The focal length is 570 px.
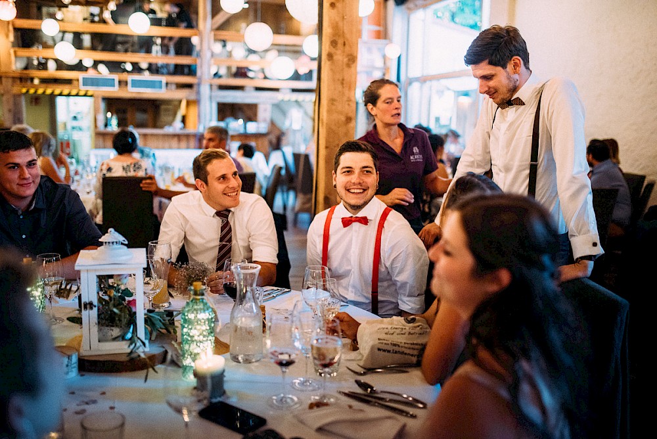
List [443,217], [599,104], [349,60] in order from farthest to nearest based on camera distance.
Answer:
1. [599,104]
2. [349,60]
3. [443,217]

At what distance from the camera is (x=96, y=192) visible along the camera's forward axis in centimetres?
543

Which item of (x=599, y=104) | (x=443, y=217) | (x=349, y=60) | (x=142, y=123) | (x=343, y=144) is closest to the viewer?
(x=443, y=217)

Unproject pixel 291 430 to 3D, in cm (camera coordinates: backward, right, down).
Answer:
(-136, -9, 50)

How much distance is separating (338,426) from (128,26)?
10975mm

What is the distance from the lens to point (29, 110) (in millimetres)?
12188

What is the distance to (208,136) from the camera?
585 centimetres

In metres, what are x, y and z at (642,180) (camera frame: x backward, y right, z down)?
(-5.62, 3.09, -0.39)

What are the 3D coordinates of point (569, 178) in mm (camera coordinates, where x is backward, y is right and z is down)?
(-2352, 992, -169)

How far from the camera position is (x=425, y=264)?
8.59 ft

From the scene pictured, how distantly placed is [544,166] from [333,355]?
159 cm

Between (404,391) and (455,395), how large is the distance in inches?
20.7

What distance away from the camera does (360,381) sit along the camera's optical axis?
5.31 ft

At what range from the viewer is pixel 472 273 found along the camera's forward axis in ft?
3.96

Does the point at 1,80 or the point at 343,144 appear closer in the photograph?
the point at 343,144

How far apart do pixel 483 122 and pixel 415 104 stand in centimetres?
832

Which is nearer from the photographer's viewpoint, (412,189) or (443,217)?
(443,217)

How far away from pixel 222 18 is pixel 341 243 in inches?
403

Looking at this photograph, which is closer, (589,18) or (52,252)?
(52,252)

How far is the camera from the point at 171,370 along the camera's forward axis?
1.71 metres

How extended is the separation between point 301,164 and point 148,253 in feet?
21.2

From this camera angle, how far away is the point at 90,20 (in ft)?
37.6

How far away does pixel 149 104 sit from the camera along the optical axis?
12.2 meters
